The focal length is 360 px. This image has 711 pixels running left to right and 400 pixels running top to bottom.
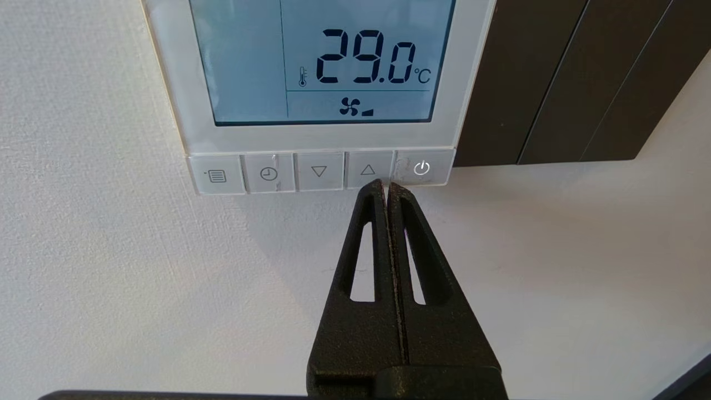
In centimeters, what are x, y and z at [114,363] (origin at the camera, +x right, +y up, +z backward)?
(-12.8, -8.3, -18.9)

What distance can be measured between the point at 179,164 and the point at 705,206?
0.26m

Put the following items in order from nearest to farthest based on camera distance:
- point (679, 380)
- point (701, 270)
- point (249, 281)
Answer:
point (249, 281)
point (701, 270)
point (679, 380)

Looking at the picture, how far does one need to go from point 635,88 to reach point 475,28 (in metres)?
0.07

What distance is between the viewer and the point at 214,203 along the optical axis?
0.14 meters

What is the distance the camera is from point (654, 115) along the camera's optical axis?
0.13 m

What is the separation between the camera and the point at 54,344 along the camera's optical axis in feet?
0.56

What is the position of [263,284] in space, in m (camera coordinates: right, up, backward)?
(-0.044, -0.037, -0.172)

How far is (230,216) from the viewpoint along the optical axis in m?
0.14

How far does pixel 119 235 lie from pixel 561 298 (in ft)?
0.79

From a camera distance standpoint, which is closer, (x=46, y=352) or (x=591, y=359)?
(x=46, y=352)

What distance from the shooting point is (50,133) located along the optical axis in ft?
0.37

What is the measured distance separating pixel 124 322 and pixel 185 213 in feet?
0.26

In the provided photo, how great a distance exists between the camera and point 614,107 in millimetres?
127

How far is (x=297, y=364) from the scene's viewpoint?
0.724 feet

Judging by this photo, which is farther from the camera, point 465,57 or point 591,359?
point 591,359

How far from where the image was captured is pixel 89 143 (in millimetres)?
116

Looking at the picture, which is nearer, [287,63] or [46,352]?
[287,63]

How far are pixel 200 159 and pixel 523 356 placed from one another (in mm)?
262

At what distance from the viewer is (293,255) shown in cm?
16.4

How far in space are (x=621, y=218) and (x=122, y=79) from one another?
22.4 cm

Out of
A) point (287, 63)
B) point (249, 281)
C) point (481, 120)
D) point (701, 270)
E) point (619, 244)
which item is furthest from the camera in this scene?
point (701, 270)

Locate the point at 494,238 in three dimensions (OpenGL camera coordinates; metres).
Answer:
(0.068, -0.015, -0.176)
